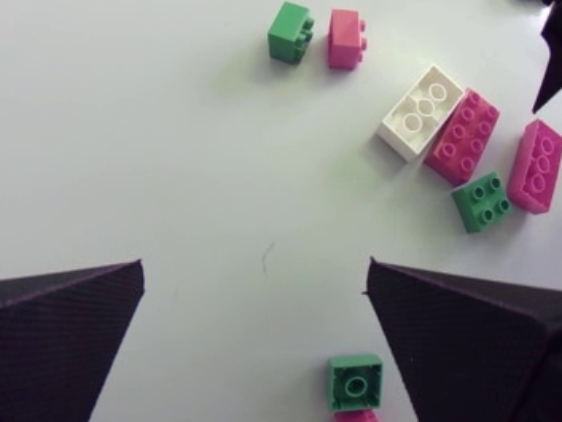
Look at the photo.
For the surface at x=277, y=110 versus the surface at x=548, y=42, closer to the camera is the surface at x=548, y=42.
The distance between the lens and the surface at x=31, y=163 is 0.24 meters.
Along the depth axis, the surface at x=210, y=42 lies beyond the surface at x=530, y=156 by 0.04 meters.
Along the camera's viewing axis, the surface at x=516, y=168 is 0.22 meters out.
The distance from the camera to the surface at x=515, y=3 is 0.25 meters.
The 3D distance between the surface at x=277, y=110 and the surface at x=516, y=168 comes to 0.18 meters.
